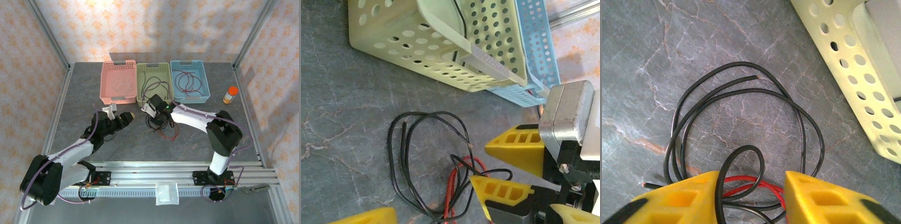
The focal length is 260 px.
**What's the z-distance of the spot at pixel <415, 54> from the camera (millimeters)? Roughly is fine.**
231

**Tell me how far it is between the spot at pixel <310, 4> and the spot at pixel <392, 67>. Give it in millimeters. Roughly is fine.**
81

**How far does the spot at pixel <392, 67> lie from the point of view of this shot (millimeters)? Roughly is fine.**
255

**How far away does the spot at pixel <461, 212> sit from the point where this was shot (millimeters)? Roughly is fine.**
289

